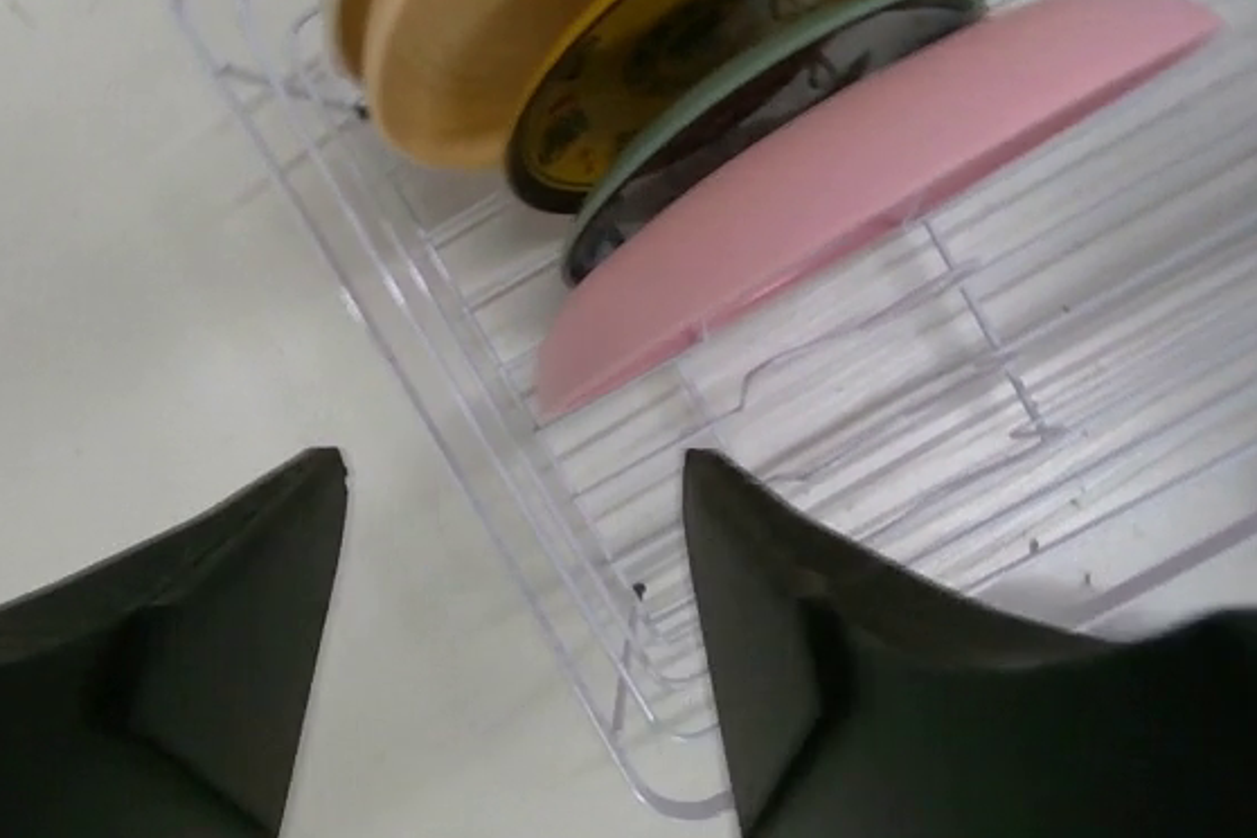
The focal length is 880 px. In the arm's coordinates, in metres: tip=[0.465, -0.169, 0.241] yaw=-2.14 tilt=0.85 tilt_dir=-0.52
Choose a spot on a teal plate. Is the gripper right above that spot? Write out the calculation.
Teal plate: at (839, 43)
Where the gripper would land: (559, 387)
Error right in the picture: about 0.078 m
Error up in the picture: about 0.096 m
Picture right, in the arm's axes = (cos(yaw), sin(yaw)) = (cos(-2.14), sin(-2.14)) = (-0.539, -0.842)
Picture up, in the arm's axes = (-sin(yaw), cos(yaw)) = (0.842, -0.539)
Move = error right * picture right + error up * picture up = 0.078 * (-0.539, -0.842) + 0.096 * (0.842, -0.539) = (0.039, -0.117) m
Target = tip + move = (0.465, -0.169) + (0.039, -0.117) = (0.504, -0.286) m
Distance to move = sqrt(0.039^2 + (-0.117)^2) = 0.123 m
Lined up (within 0.02 m)? 0.123 >= 0.02, so no
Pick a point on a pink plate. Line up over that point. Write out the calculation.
Pink plate: at (920, 131)
Where the gripper would land: (559, 387)
Error right in the picture: about 0.079 m
Error up in the picture: about 0.061 m
Picture right, in the arm's axes = (cos(yaw), sin(yaw)) = (cos(-2.14), sin(-2.14)) = (-0.539, -0.842)
Picture up, in the arm's axes = (-sin(yaw), cos(yaw)) = (0.842, -0.539)
Move = error right * picture right + error up * picture up = 0.079 * (-0.539, -0.842) + 0.061 * (0.842, -0.539) = (0.009, -0.099) m
Target = tip + move = (0.465, -0.169) + (0.009, -0.099) = (0.474, -0.268) m
Distance to move = sqrt(0.009^2 + (-0.099)^2) = 0.099 m
Lined up before the move (within 0.02 m)? 0.099 >= 0.02, so no
